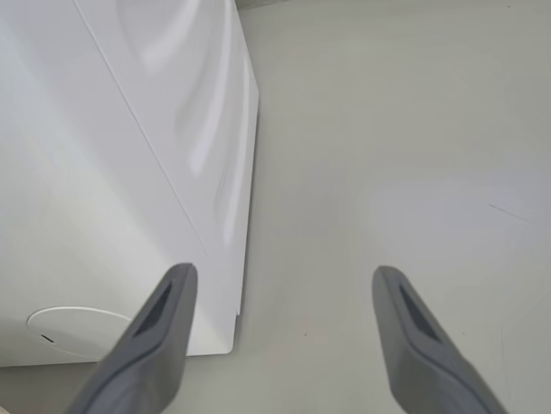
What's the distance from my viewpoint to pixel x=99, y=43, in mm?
226
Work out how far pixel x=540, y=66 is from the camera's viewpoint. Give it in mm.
577
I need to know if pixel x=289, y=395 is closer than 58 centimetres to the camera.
Yep
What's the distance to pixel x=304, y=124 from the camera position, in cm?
60.9
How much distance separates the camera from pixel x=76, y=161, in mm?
213
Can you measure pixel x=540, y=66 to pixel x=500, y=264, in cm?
32.2
